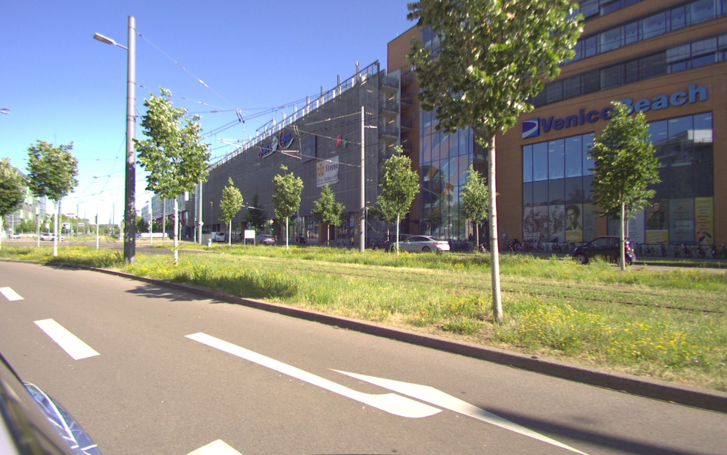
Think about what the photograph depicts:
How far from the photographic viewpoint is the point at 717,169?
88.1ft

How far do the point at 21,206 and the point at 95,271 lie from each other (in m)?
20.2

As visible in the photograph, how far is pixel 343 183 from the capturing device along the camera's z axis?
54978 millimetres

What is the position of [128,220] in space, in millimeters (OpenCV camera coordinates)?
(-8906, -220, 14694)

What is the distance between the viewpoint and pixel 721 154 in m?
26.8

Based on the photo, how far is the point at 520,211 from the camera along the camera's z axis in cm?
3821

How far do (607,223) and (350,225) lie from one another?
31501 millimetres

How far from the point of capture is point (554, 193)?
3582cm

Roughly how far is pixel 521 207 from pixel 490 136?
3550cm

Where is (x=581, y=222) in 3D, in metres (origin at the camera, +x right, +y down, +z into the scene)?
(20.00, -0.33, 33.81)

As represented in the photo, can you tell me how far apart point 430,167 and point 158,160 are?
34.7 meters

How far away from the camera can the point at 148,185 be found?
12.6 metres

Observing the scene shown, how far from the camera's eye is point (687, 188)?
1118 inches

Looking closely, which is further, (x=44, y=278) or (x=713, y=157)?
(x=713, y=157)

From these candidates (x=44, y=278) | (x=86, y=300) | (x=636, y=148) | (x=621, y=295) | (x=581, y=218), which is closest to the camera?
(x=86, y=300)

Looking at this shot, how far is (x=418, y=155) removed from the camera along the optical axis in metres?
50.6

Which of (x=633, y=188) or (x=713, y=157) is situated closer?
(x=633, y=188)

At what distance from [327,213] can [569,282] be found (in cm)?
3378

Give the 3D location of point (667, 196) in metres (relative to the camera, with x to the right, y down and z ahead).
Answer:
(23.92, -2.19, 29.18)

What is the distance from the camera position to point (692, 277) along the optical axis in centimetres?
1184

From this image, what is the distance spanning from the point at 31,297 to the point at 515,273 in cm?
1510

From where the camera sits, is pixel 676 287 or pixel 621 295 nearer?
pixel 621 295

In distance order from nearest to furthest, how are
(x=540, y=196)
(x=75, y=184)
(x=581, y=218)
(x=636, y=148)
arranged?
(x=636, y=148) < (x=75, y=184) < (x=581, y=218) < (x=540, y=196)
